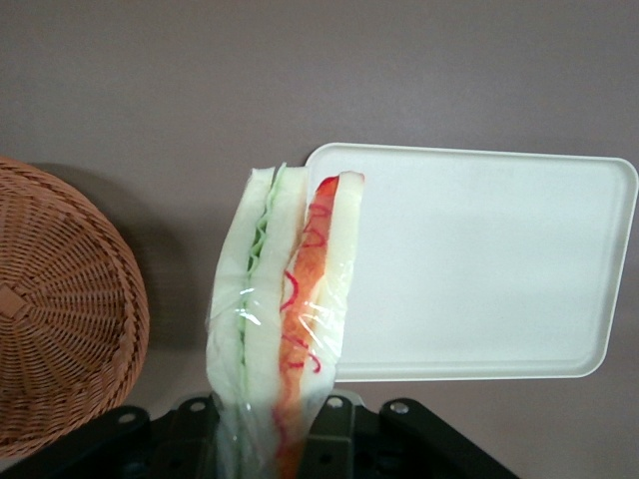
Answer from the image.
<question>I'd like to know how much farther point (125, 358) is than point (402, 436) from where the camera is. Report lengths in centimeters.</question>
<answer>27.2 cm.</answer>
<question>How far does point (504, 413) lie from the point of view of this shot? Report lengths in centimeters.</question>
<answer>47.9 cm.</answer>
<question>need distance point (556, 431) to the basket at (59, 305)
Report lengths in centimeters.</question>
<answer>60.3 cm.</answer>
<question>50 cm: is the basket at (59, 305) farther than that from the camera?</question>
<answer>No.</answer>
